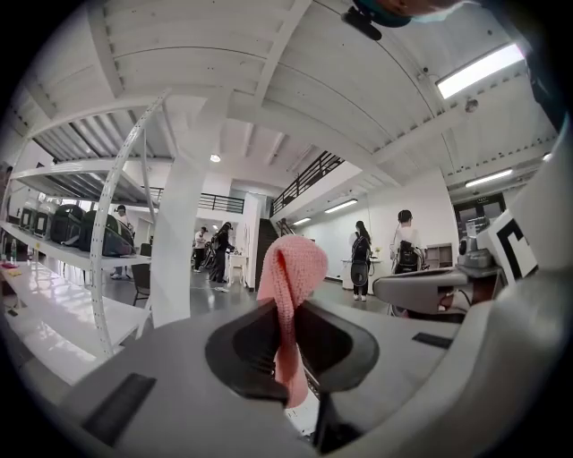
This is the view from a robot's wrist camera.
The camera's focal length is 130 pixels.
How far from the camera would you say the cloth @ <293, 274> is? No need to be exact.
3 inches
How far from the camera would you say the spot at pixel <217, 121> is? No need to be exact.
39 inches
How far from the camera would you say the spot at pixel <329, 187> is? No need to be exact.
124 inches
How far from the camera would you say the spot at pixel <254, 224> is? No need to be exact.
123 inches
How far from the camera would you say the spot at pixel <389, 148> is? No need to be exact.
68 inches
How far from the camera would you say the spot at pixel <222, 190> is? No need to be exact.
242 inches
